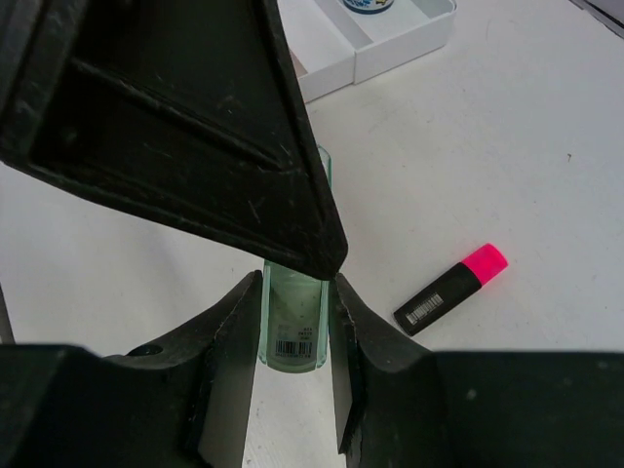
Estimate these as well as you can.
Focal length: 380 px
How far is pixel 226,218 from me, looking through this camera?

9.6 cm

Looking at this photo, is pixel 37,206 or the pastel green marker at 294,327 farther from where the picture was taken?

pixel 37,206

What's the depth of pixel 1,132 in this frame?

6.8 cm

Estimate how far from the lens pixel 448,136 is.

39.0 cm

